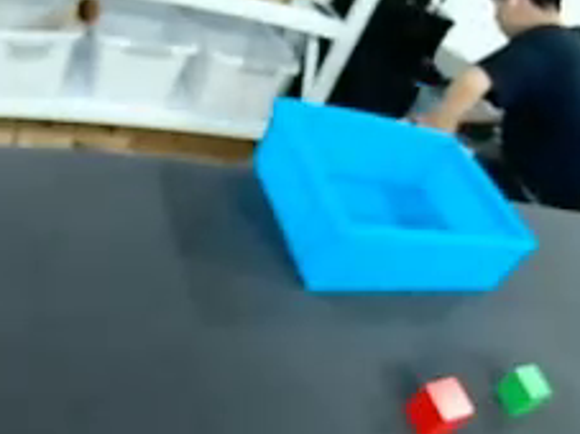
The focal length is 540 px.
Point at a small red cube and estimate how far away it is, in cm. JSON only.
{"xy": [440, 404], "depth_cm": 34.6}
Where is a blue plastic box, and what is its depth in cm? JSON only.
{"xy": [384, 205], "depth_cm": 53.7}
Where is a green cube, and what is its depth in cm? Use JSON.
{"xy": [525, 386], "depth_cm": 39.8}
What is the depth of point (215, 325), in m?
0.350
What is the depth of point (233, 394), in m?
0.319
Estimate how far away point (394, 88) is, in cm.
173.2
